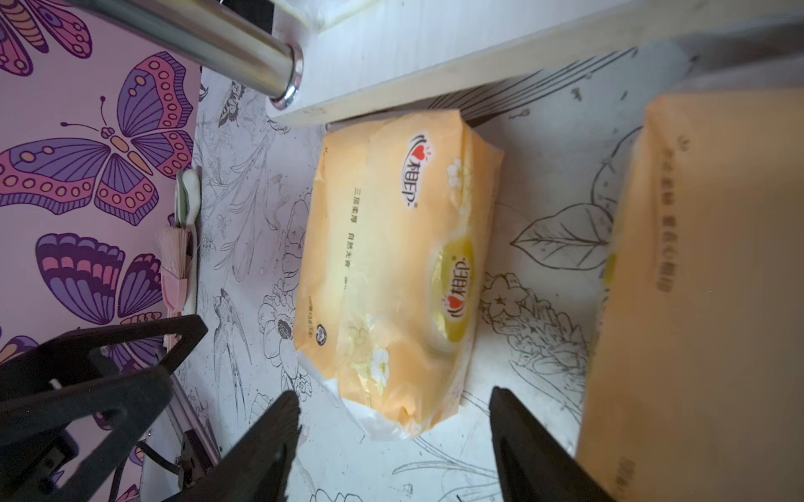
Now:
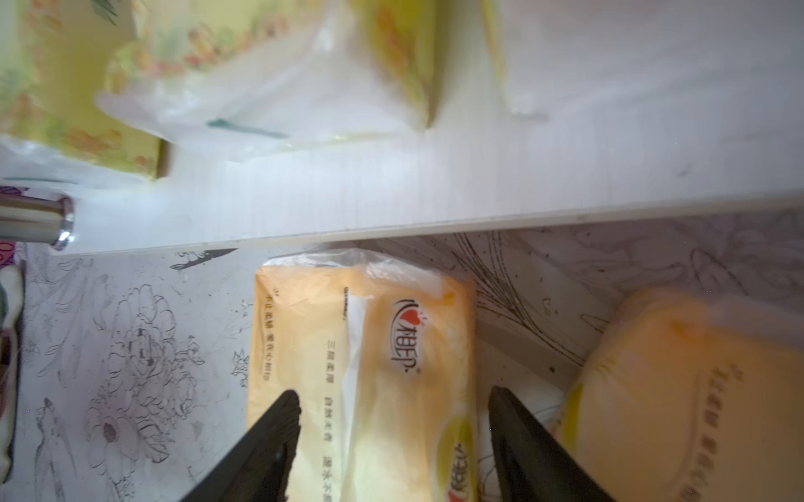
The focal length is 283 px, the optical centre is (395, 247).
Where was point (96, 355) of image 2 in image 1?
[270, 254]
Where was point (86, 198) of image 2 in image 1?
[323, 35]
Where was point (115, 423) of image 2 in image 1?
[291, 321]
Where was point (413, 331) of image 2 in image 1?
moved
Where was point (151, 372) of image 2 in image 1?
hidden
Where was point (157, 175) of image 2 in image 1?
out of view
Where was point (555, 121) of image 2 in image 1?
out of view
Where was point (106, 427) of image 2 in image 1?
[280, 324]
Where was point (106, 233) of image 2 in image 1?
[361, 69]
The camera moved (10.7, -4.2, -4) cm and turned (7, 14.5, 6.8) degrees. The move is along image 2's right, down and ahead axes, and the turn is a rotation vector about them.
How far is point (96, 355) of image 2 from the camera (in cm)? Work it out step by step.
Match in image 1: (270, 254)
Lens distortion: small
With the camera's turn undone = (270, 254) rotated by (-7, -14.5, -6.8) degrees = (173, 315)
Shift in x = 173 - 96 = 77 px
Pixels from centre = 173 - 395 = -222 px
Depth = (focal length × move right - pixels from centre × move ahead) / shift = (283 × 10.7 - (-222) × (-4)) / 77 = (3028.1 - 888) / 77 = 2140.1 / 77 = 27.8 cm
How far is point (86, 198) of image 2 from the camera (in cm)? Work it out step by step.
Match in image 1: (323, 35)
Lens distortion: small, but non-square pixels can throw off triangulation
Depth by eye ≈ 16.6 cm
